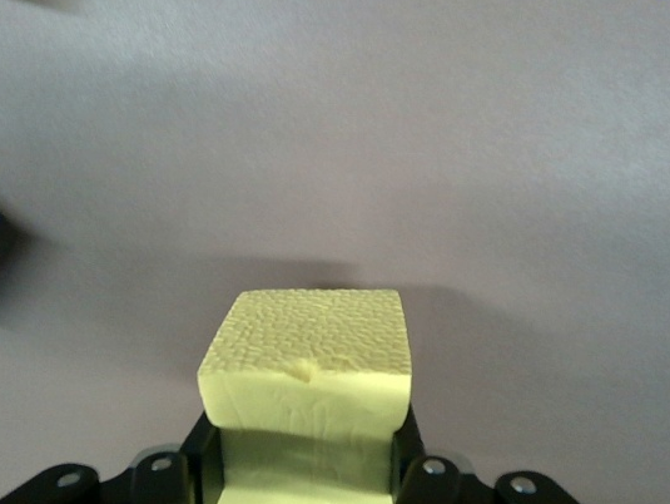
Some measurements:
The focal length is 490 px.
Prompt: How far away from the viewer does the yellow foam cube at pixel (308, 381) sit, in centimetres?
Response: 13

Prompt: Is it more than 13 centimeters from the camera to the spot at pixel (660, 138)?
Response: Yes.

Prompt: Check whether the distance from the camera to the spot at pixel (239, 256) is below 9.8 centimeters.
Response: No.

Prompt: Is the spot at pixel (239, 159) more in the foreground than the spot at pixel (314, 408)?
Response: No.

